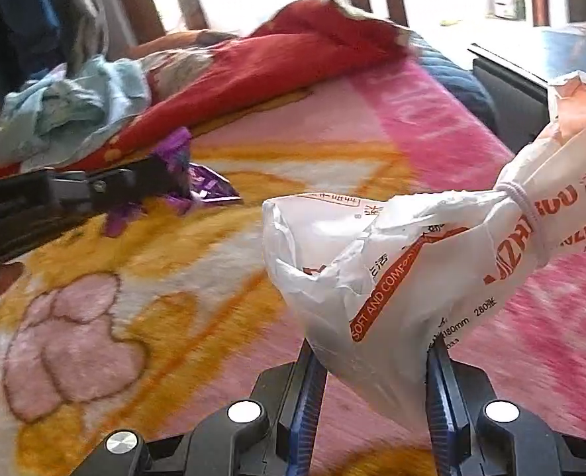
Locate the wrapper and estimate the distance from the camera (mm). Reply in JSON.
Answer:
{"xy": [198, 179], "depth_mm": 220}

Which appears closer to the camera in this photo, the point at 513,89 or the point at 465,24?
the point at 513,89

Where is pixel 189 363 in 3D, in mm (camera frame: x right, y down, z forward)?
(-63, 73, 228)

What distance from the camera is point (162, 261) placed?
1.024 feet

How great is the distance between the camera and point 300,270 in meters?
0.121

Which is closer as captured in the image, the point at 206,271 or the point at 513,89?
the point at 206,271

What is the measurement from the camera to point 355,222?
12.5 cm

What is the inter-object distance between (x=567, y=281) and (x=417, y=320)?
141 mm

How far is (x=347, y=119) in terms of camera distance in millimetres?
388

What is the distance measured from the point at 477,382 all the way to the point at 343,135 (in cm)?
31.0

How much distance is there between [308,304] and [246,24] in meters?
1.657

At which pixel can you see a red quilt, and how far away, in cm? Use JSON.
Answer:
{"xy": [301, 63], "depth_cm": 47.8}

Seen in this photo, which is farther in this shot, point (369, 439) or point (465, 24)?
point (465, 24)

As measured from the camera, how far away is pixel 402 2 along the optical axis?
57.15 inches

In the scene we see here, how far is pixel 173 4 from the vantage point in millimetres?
1391

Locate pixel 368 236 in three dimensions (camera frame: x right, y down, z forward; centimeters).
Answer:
(2.1, 0.0, 11.1)

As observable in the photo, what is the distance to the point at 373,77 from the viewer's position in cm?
45.4

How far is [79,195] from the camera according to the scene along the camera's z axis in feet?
0.515

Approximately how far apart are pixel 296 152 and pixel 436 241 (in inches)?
10.93
